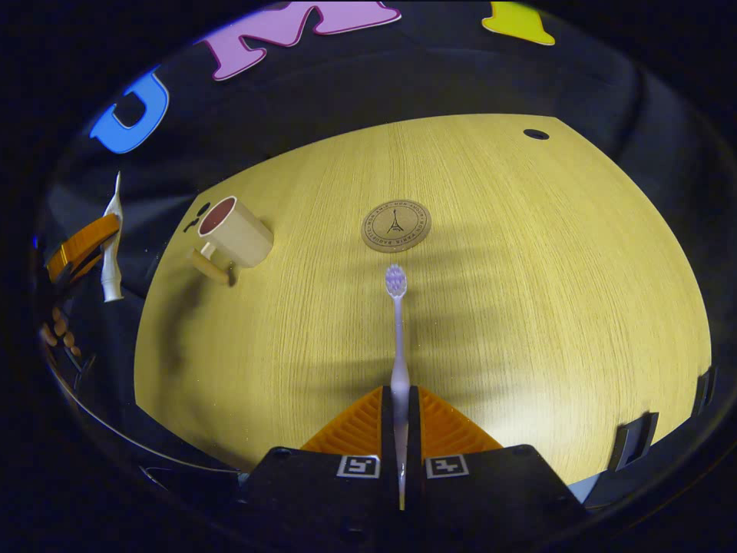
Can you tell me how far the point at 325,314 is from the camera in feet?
0.883

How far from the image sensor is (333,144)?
49.1 centimetres

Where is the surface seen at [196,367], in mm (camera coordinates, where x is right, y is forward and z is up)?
(-275, 293, -156)

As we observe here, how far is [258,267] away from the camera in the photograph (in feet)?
1.135

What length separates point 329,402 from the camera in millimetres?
216

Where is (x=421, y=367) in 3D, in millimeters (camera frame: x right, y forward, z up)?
(47, 209, -94)

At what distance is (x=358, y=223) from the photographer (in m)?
0.327

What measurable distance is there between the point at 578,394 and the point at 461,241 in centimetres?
22.7

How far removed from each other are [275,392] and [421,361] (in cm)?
16.8

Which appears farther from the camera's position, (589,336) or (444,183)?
(444,183)

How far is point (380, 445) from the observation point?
78 mm

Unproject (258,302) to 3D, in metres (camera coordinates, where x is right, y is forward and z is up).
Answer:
(-0.150, 0.310, -0.038)

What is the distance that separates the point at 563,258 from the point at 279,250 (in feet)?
1.227

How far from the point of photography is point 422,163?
362 millimetres

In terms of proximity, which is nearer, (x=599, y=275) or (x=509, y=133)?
(x=599, y=275)

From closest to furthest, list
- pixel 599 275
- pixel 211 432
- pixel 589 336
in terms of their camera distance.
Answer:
pixel 589 336, pixel 599 275, pixel 211 432

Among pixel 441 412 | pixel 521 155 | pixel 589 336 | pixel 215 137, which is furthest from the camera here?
pixel 215 137

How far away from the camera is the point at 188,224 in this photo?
0.527 meters

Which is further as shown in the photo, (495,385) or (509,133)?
(509,133)

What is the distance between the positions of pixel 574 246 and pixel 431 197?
201 millimetres

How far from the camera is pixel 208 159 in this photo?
0.489 metres

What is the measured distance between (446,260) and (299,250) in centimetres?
19.6

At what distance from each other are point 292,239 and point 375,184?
0.514 feet
